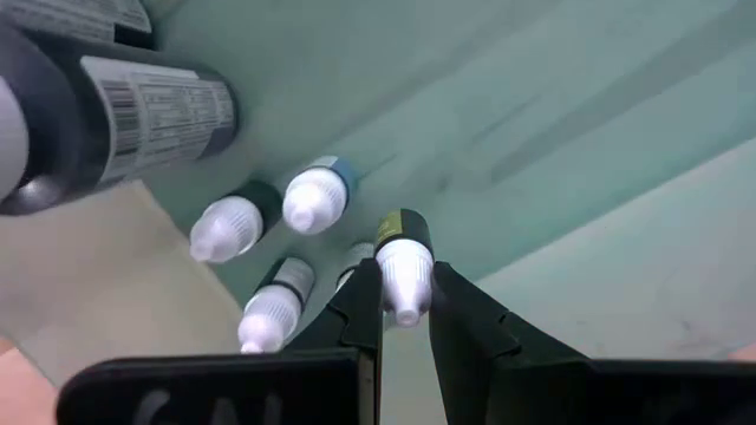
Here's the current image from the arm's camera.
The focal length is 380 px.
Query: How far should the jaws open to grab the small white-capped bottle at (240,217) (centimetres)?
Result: approx. 1.7 cm
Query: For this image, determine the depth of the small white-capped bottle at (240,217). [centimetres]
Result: approx. 11.3 cm
